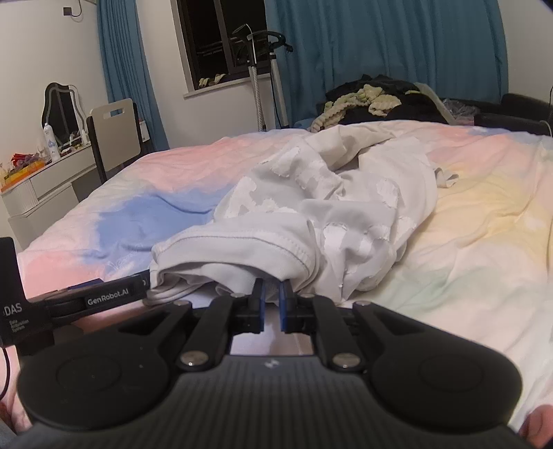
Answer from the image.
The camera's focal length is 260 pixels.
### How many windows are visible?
Just one.

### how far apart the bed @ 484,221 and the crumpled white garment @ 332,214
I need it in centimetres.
Approximately 21.0 cm.

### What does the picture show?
A black robot gripper faces a crumpled white garment lying on a pastel-coloured bed, with a window and blue curtains behind it.

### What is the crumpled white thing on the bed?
It's a piece of white fabric that looks like a garment.

